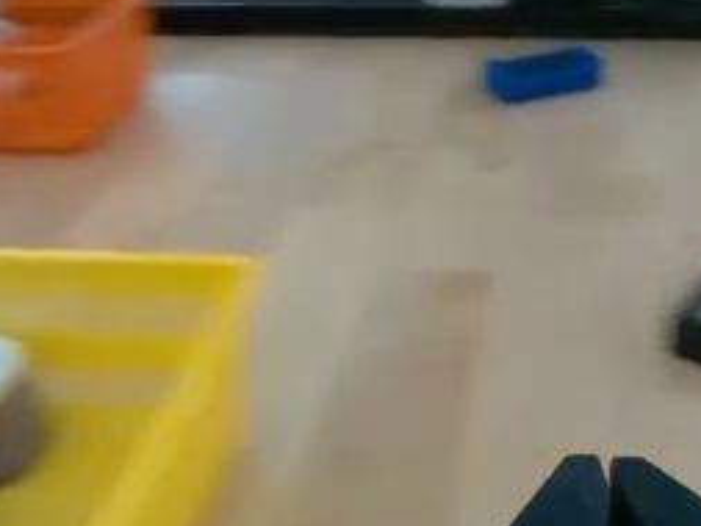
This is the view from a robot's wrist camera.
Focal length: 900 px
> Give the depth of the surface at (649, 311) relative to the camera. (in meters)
About 0.321 meters.
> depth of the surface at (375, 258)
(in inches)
About 14.7 inches.
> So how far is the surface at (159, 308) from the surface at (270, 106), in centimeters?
About 26.4 centimeters.
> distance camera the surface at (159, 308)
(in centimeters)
About 27.9 centimeters.
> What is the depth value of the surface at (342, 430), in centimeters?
About 28.8 centimeters.
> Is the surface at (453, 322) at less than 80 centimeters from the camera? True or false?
True.
